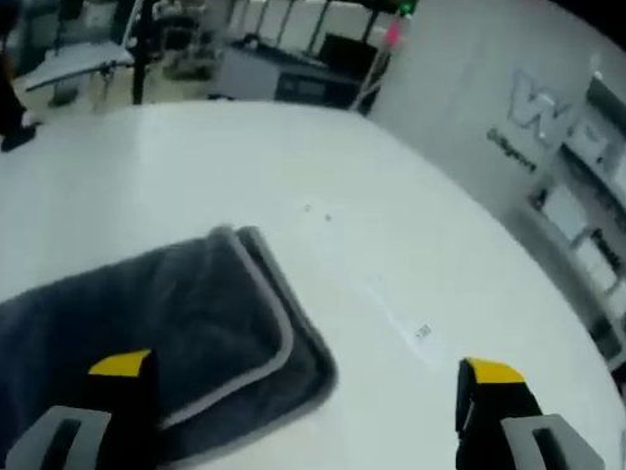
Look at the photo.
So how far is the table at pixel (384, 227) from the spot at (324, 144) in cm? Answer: 28.0 cm
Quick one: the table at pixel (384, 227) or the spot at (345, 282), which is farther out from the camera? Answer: the table at pixel (384, 227)
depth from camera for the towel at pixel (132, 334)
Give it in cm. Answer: 15.0 cm
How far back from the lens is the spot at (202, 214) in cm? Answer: 30.3 cm
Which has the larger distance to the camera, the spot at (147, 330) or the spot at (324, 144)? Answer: the spot at (324, 144)
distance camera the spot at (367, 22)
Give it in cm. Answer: 278.5 cm
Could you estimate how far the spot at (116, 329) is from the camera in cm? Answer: 14.6 cm
